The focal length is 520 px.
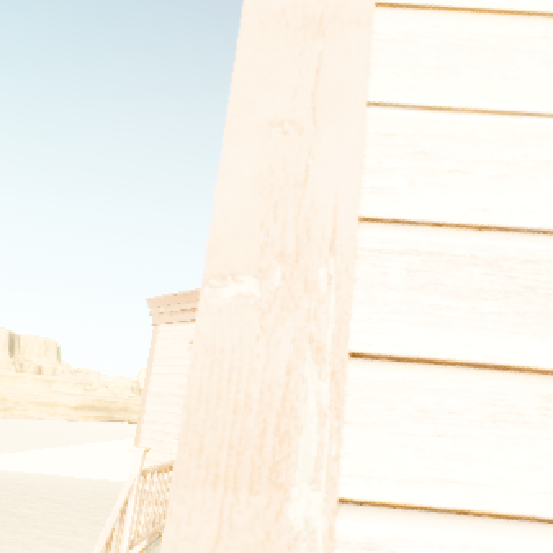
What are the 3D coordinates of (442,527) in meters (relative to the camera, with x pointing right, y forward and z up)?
(0.18, 0.56, -0.27)

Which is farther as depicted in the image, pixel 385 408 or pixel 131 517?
pixel 131 517

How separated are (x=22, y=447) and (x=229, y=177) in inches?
2276

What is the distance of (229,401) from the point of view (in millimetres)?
589

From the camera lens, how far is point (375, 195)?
26.2 inches

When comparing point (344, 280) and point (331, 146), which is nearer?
point (344, 280)

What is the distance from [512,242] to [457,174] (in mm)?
113

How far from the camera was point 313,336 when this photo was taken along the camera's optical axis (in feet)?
1.97

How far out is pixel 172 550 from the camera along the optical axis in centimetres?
55

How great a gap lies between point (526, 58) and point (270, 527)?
683 millimetres

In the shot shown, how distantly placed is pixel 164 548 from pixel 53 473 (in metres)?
40.5

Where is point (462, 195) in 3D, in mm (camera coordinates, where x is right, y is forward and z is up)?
(240, 658, 104)

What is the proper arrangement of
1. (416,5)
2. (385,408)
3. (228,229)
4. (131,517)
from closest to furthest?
(385,408), (228,229), (416,5), (131,517)

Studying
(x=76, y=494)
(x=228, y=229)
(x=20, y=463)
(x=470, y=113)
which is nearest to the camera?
(x=228, y=229)

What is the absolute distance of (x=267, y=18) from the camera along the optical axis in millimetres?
717

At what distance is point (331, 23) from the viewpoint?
2.32ft

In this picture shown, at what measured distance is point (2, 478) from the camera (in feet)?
106

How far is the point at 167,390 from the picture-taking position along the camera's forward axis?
9.43 metres

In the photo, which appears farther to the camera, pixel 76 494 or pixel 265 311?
pixel 76 494

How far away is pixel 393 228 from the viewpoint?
653 mm

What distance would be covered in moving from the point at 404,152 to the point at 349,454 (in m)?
0.38

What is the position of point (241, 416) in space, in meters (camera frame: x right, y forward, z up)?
(-0.04, 0.58, -0.15)

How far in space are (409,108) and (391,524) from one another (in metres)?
0.52
